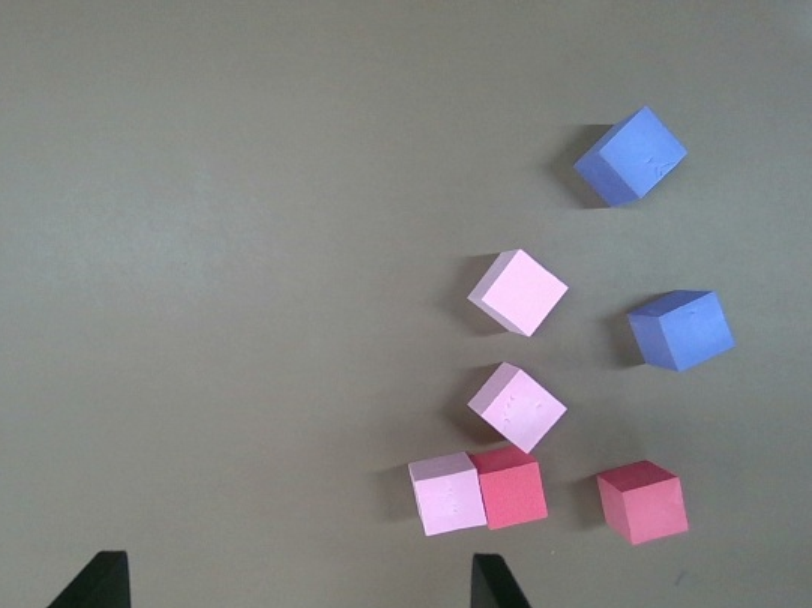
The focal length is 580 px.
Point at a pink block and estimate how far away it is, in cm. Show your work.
Location: (517, 291)
Edges: (497, 319), (539, 264)
Size in the image = sqrt((539 - 497)**2 + (319 - 264)**2) = 69 px
Physical size ~ 6.4 cm
Depth = focal length * physical size / size in the image = 580 * 6.4 / 69 = 53.8 cm
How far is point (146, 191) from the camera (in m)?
0.604
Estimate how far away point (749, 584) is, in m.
0.662
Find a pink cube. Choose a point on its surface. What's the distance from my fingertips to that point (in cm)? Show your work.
Where the fingertips would meet: pixel (299, 586), depth ~ 16.4 cm
Pink cube: pixel (643, 503), depth ~ 58.6 cm
Forward = object depth - fingertip depth = 58.6 - 16.4 = 42.2 cm
Right of the fingertips ~ 32.1 cm
Down from the fingertips ~ 7.7 cm
Straight-line distance = sqrt(forward**2 + right**2 + down**2) = sqrt(42.2**2 + 32.1**2 + 7.7**2) = 53.6 cm
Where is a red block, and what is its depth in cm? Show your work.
Location: (509, 476)
Edges: (501, 448), (520, 522)
Size in the image = sqrt((520 - 501)**2 + (522 - 448)**2) = 76 px
Physical size ~ 7.8 cm
Depth = focal length * physical size / size in the image = 580 * 7.8 / 76 = 59.5 cm
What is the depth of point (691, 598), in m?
0.664
